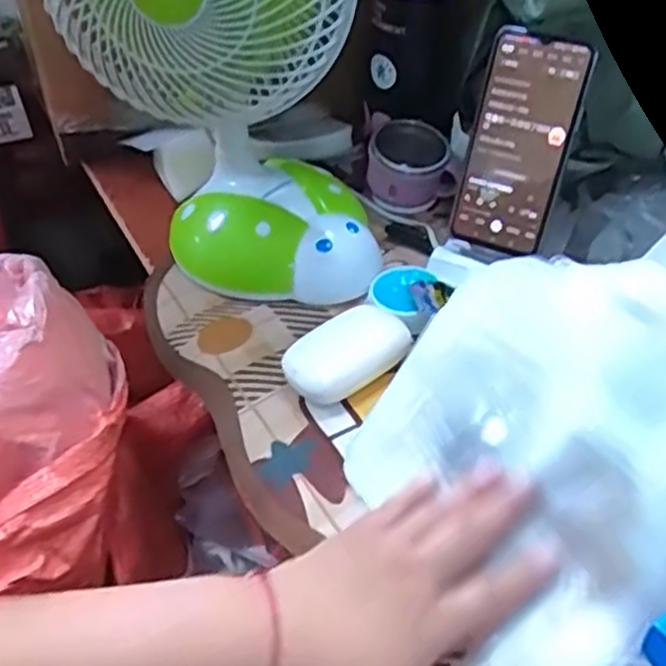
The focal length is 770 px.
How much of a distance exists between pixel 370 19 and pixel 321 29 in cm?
20.2

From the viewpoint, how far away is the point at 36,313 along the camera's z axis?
504mm

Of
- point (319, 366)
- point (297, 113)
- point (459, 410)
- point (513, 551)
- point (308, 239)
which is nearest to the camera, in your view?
point (513, 551)

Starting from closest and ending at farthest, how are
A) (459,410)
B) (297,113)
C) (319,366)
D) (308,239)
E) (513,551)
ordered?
1. (513,551)
2. (459,410)
3. (319,366)
4. (308,239)
5. (297,113)

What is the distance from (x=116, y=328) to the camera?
2.758 ft

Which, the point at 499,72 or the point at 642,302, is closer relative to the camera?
the point at 642,302

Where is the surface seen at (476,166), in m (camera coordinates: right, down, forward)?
(0.111, -0.130, 0.601)

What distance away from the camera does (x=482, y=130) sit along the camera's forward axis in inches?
23.08

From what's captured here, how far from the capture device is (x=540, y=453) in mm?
435

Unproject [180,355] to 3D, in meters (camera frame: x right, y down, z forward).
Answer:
(-0.117, 0.017, 0.590)

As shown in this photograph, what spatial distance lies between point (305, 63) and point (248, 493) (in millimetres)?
289

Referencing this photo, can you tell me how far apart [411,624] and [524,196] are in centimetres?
34.2

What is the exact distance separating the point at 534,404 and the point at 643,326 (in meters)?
0.08

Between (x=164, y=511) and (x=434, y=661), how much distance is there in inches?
12.90

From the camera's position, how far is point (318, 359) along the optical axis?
0.54 metres

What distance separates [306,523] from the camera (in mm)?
467

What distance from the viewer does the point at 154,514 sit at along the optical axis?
2.117 ft

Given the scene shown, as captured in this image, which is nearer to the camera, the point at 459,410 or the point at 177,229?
the point at 459,410

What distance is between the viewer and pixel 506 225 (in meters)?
0.60

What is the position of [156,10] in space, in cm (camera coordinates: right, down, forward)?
(-11.0, -20.1, 47.9)

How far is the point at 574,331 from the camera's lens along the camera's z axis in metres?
0.45

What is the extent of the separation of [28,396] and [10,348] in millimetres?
32

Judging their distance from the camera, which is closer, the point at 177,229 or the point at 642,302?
the point at 642,302
